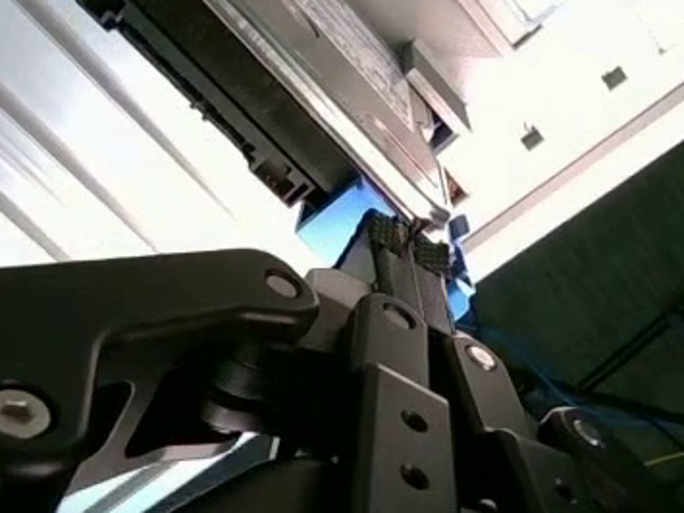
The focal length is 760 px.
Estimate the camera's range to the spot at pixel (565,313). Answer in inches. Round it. About 50 inches
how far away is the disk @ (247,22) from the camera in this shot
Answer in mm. About 162 millimetres
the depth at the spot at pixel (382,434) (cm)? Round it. About 9 centimetres
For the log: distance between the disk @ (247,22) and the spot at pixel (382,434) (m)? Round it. About 0.10 metres
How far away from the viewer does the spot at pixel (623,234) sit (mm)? About 1200 millimetres
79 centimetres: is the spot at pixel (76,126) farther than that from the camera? No
